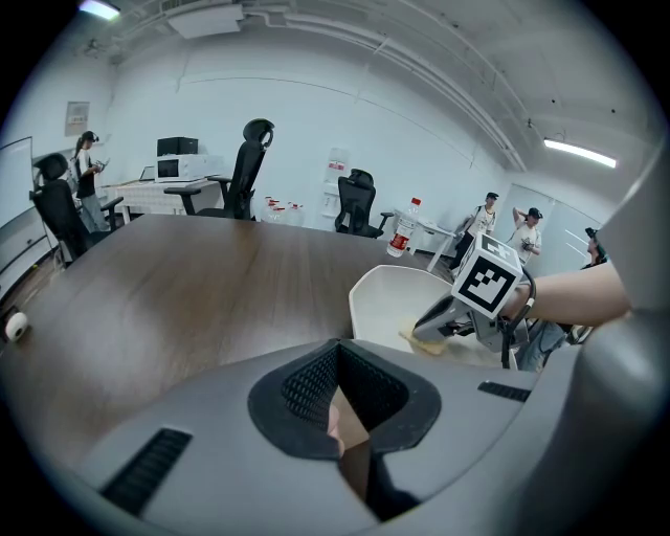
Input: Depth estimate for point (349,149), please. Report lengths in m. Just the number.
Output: 1.956
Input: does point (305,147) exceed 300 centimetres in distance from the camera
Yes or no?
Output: No.
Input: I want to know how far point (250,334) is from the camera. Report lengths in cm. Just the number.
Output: 21.3
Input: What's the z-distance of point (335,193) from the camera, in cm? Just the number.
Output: 212.2
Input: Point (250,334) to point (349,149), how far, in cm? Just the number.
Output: 247.6
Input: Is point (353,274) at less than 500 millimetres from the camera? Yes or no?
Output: Yes.
